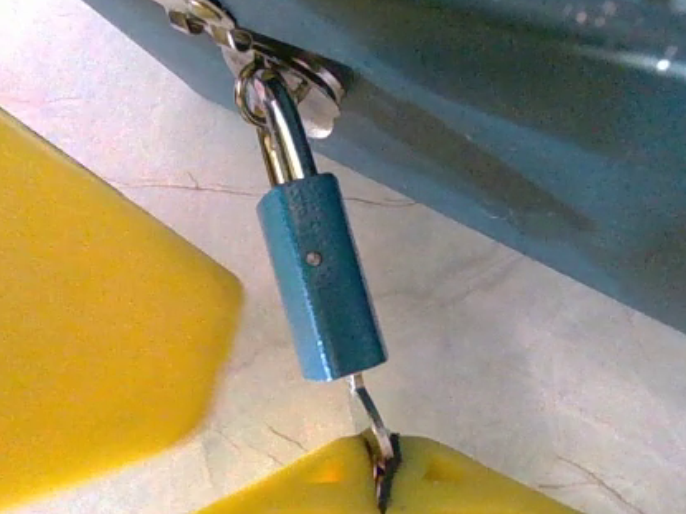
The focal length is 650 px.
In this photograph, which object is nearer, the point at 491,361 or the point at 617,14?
the point at 617,14

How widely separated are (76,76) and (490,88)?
0.181 meters

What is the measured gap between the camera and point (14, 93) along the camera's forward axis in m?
0.225

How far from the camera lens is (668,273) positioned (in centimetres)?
7.6

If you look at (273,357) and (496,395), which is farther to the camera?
(273,357)

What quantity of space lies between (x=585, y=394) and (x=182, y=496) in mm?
80

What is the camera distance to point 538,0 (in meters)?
0.048

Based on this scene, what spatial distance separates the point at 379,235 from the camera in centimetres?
12.8

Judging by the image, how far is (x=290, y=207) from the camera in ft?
0.272

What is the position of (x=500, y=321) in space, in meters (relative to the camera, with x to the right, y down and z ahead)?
(0.027, 0.011, 0.110)

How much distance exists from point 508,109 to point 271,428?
3.29 inches

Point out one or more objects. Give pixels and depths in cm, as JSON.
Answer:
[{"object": "little blue padlock", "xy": [321, 281], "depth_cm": 8.2}, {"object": "painted tin", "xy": [645, 32], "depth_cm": 4.4}]

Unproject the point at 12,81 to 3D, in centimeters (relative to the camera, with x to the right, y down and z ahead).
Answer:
(-11.5, -6.1, 22.8)

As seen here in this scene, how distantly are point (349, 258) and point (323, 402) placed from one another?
1.83 inches

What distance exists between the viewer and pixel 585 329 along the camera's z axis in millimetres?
102

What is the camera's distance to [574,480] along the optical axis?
96mm

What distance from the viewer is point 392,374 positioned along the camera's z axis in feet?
0.382

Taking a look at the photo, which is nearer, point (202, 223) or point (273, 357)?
point (273, 357)
